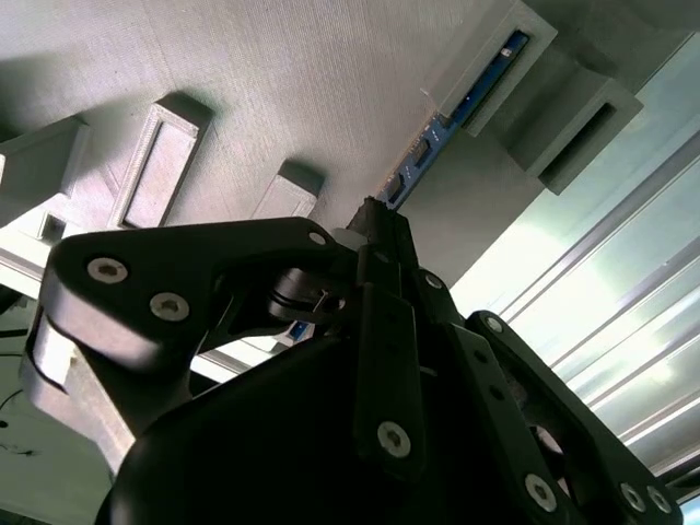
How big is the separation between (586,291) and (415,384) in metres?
0.152

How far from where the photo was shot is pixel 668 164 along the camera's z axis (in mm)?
165

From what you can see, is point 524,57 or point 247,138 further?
point 247,138

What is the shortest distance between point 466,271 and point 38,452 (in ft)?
6.157

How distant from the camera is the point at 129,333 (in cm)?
6.8

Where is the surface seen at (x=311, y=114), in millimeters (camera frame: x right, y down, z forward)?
(-13, -52, 154)

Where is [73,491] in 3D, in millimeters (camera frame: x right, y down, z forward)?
(-1053, 892, 1641)

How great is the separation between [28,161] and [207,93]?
2.45 inches

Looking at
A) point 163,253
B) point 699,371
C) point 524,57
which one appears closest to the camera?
point 163,253

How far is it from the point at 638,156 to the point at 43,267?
26.3 centimetres

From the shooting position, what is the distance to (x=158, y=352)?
0.226ft

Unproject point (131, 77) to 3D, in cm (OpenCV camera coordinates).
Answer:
(-7.6, -6.4, 15.0)

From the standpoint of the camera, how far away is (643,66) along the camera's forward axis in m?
0.142

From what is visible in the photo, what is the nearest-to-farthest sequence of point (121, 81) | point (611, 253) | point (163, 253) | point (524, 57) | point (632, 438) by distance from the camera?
point (163, 253) < point (524, 57) < point (121, 81) < point (611, 253) < point (632, 438)

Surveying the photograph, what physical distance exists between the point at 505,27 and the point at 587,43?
41 millimetres

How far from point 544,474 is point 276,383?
48 mm

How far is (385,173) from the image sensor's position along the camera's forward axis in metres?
0.165

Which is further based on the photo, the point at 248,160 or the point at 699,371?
the point at 699,371

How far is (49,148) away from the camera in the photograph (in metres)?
0.148

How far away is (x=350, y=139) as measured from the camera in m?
0.159

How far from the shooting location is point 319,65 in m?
0.146

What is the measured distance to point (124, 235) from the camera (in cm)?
8.4

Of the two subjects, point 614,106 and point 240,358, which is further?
point 240,358
